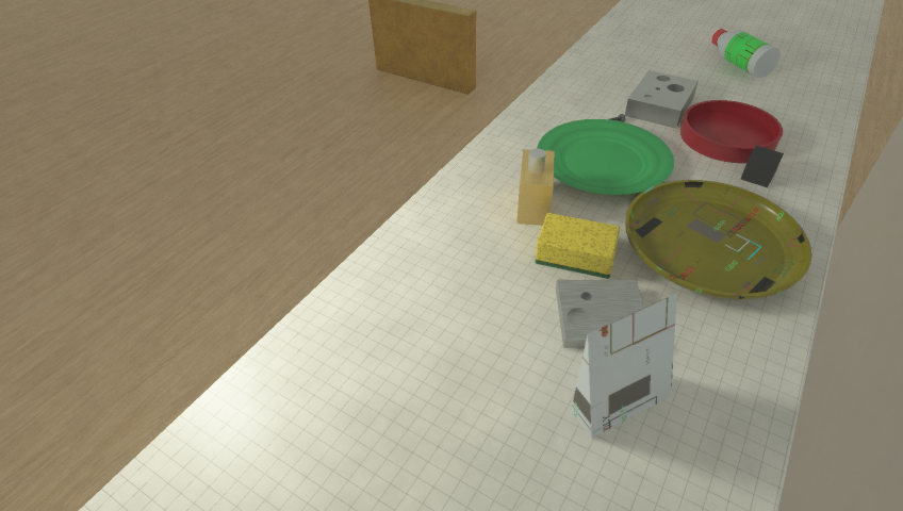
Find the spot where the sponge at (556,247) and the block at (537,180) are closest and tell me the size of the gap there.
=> 1.6 cm
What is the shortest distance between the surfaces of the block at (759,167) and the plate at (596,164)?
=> 9.4 cm
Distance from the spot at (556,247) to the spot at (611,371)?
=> 20.2 cm
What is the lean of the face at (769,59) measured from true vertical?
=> 0°
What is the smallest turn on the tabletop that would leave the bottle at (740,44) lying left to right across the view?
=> 68°
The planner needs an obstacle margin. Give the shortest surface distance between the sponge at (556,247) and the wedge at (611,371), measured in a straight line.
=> 13.3 cm
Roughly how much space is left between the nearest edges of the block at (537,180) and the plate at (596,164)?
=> 0.9 cm
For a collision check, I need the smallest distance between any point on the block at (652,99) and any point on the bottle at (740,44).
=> 13.1 cm
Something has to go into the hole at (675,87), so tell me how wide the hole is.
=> 2.8 cm
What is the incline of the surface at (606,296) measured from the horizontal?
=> 0°
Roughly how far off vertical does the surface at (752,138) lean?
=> 90°
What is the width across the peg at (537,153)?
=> 2.1 cm
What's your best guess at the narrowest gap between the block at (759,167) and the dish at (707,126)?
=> 0.9 cm
